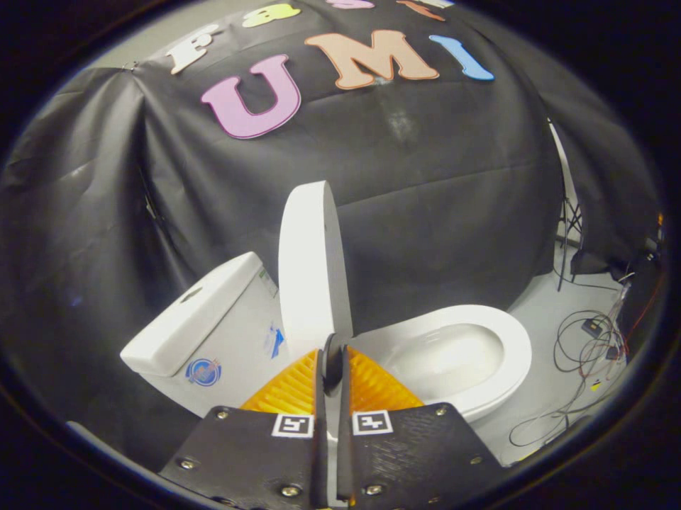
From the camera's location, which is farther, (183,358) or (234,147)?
(234,147)

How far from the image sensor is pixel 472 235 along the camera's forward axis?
2.258 feet

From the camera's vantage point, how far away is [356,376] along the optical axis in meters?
0.101

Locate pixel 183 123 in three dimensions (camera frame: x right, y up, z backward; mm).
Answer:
(-544, 544, -545)

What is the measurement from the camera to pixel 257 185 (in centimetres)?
65.4

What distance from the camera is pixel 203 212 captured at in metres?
0.626

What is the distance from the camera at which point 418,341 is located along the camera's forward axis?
0.490m

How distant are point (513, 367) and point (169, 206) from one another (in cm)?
94.2

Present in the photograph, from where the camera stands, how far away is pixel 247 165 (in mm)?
630

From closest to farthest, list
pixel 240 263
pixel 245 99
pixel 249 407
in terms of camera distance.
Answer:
pixel 249 407
pixel 240 263
pixel 245 99

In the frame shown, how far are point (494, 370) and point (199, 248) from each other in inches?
32.01

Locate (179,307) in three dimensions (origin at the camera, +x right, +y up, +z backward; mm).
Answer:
(-235, -86, -275)

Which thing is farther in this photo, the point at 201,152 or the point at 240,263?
the point at 201,152

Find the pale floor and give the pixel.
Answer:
(539, 312)

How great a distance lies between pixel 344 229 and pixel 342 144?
11.65 inches

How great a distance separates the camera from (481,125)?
1.756 feet

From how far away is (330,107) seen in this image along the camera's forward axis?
1.822 feet

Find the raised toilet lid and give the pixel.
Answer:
[306,265]

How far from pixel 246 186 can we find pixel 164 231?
0.296 metres
